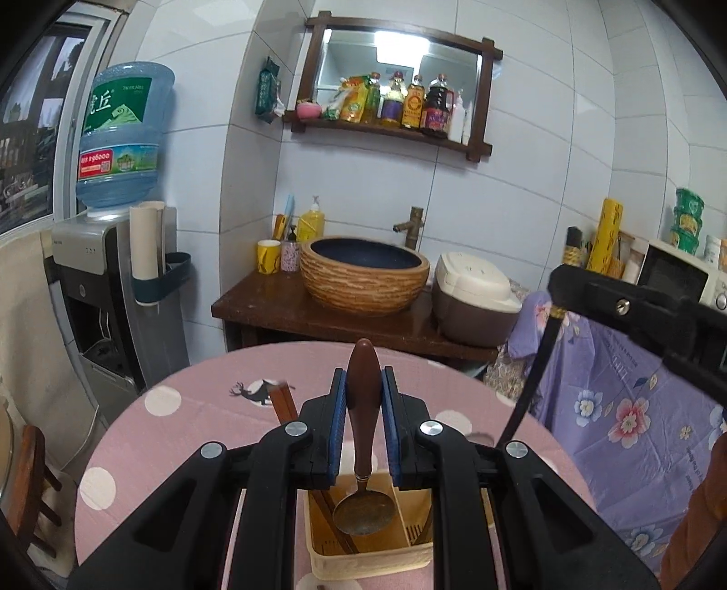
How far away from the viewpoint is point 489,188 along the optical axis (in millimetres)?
939

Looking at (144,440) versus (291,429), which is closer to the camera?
(291,429)

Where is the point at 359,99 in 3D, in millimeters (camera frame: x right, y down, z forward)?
(-15, -695, 760)

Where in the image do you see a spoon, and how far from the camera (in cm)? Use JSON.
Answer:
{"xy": [362, 454], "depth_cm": 13.3}

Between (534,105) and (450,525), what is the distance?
1.309m

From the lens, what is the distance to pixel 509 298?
62.8cm

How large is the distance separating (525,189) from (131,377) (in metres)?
1.498

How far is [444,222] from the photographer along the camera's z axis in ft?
3.310

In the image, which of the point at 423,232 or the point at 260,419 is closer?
the point at 260,419

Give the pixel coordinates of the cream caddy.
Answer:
(368, 563)

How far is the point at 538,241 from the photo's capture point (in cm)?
100.5

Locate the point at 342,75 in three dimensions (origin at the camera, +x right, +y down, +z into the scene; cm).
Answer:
(-8.1, -86.9, 79.1)

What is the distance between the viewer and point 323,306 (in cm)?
76.7

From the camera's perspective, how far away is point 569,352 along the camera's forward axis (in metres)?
0.638

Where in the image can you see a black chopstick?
[532, 386]

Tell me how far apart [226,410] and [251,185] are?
687mm

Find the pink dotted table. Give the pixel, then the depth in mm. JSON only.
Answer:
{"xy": [182, 409], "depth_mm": 355}

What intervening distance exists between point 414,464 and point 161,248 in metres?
0.656

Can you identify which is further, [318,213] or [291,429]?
[318,213]

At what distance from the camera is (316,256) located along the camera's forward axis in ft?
2.299

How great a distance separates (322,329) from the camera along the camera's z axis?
677 millimetres
